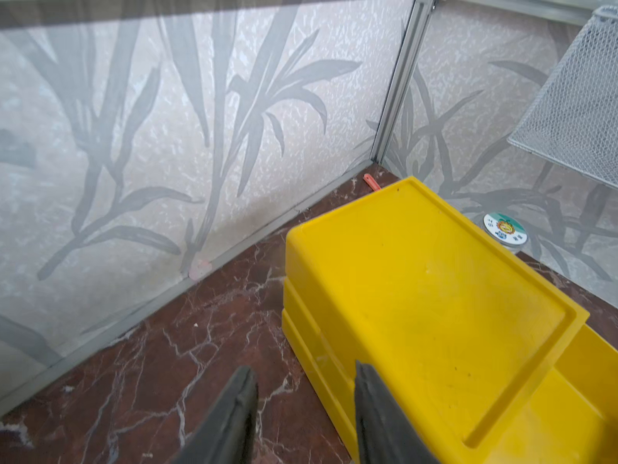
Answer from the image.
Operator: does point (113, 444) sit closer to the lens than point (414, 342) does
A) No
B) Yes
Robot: A
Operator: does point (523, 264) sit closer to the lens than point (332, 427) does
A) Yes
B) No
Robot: A
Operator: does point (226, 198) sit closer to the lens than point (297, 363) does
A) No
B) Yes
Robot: A
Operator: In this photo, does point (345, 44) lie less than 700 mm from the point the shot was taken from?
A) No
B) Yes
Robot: B
